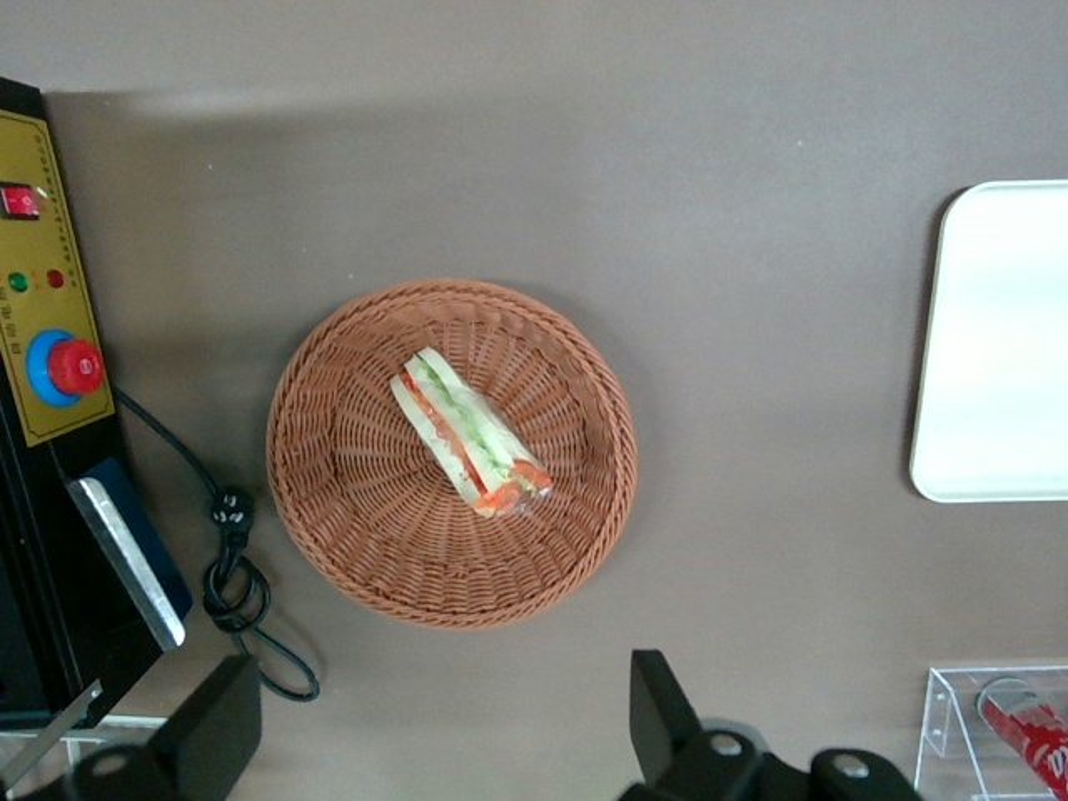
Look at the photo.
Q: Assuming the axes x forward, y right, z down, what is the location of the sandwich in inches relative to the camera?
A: (19.4, -2.1, 0.8)
